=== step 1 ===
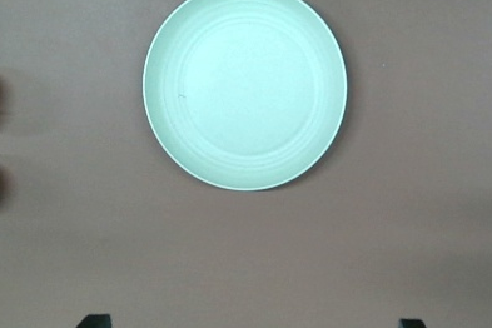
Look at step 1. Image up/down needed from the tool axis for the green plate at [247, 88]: Up.
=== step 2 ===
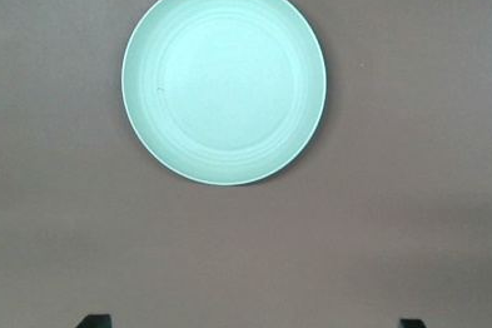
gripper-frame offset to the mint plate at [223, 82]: 6.2 cm left, then 9.2 cm up, then 39.8 cm forward.
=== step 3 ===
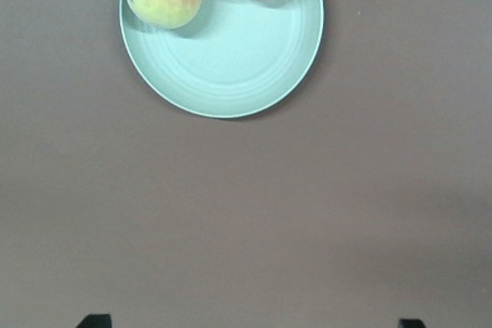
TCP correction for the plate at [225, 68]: 6.1 cm left, then 10.9 cm up.
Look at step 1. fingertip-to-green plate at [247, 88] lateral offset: 3.5 cm left.
